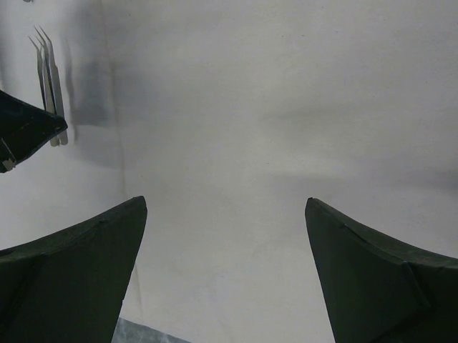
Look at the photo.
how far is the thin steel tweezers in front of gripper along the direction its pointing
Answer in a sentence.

The thin steel tweezers lie ahead of the gripper tips, along the gripper axis, by 20.4 cm.

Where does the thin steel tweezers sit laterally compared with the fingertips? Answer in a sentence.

In the left-right direction, the thin steel tweezers are displaced from the claw by 20.7 cm to the left.

